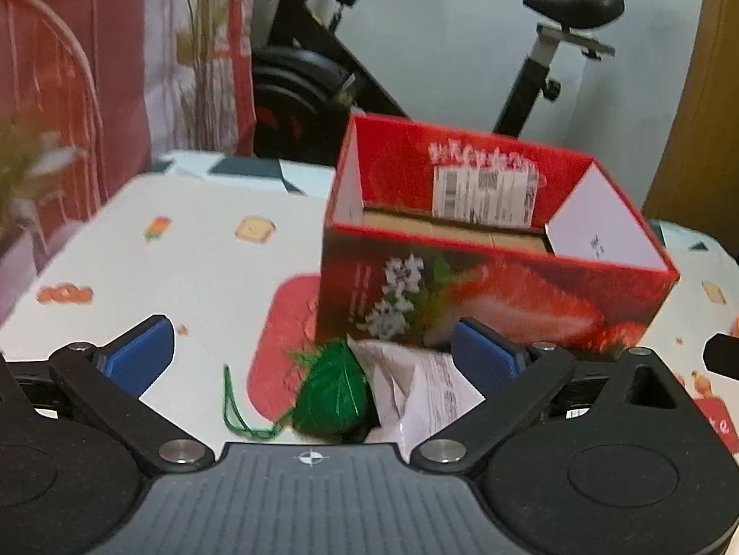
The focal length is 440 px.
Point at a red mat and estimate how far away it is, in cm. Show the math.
Pixel: (282, 338)
Edge pixels: (260, 335), (305, 351)
Span in the image = √((305 - 260)² + (351 - 335)²) = 48 px
Actual span ≈ 4.3 cm
Depth = focal length × actual span / span in the image = 440 × 4.3 / 48 = 39.4 cm
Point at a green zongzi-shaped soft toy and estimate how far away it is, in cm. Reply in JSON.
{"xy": [335, 394], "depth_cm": 28.5}
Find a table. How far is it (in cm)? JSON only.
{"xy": [201, 265], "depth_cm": 45.6}
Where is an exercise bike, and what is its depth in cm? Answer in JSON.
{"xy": [323, 41], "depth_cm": 98.1}
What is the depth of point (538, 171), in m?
0.482
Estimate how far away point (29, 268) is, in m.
0.393
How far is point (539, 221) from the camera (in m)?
0.512
